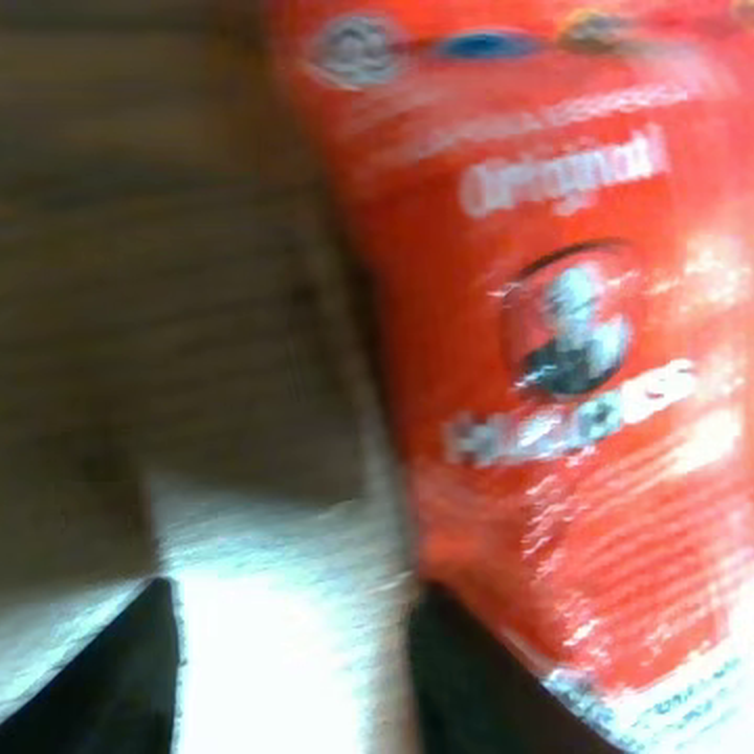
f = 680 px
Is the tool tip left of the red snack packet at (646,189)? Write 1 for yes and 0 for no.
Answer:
1
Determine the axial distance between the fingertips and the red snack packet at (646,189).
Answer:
In the pointing direction, the distance still to close between the jaws and the red snack packet at (646,189) is 1.3 centimetres.
